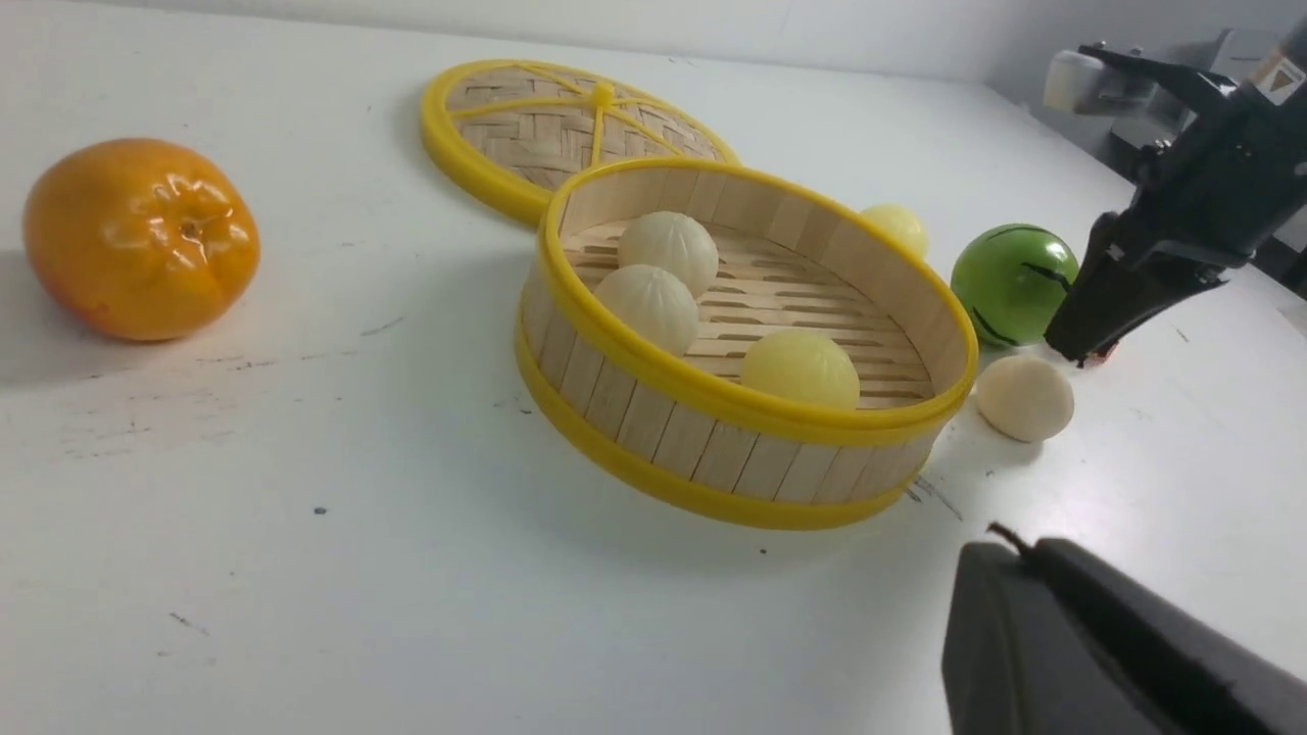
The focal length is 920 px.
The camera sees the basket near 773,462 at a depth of 37.6 centimetres.
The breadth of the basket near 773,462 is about 19.2 centimetres.
